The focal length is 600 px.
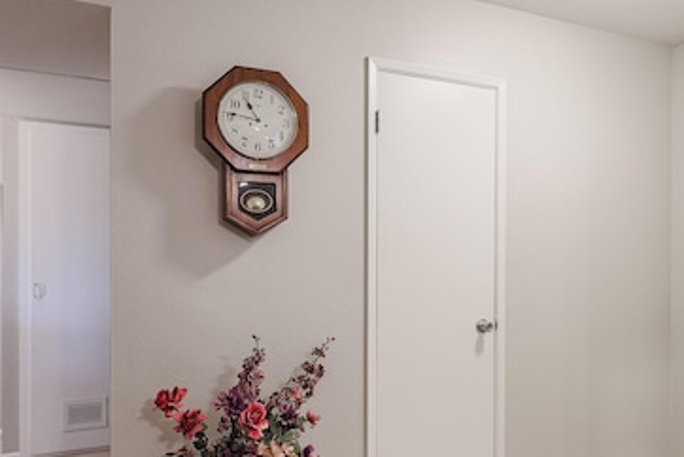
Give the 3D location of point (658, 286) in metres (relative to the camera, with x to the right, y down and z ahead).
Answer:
(1.72, 0.31, 3.07)

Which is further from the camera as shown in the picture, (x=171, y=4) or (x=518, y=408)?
(x=518, y=408)

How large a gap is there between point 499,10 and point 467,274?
124 centimetres

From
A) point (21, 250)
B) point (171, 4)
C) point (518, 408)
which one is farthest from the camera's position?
point (21, 250)

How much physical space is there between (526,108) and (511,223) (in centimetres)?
56

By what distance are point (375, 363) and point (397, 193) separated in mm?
728

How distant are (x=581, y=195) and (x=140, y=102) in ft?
6.71

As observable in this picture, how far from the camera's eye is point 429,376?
2.56m

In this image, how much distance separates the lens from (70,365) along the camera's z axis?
3901 millimetres

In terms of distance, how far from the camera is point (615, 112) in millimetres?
3032

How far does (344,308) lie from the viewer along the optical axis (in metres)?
2.43

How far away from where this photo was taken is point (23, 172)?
12.9ft

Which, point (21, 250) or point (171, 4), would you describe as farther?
point (21, 250)

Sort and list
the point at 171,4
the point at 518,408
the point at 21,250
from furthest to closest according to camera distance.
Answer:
the point at 21,250, the point at 518,408, the point at 171,4

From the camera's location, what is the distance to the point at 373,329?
2454 mm

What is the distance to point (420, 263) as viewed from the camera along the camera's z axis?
2.57 m

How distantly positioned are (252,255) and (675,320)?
232cm

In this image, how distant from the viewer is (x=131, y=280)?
218 cm

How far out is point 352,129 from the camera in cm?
249

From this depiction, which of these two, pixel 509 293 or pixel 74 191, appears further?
pixel 74 191

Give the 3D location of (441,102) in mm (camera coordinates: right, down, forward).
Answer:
(447, -550, 2659)

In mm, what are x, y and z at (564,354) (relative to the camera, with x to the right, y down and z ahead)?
(1103, 623, 2818)

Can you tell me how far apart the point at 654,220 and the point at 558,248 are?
679mm
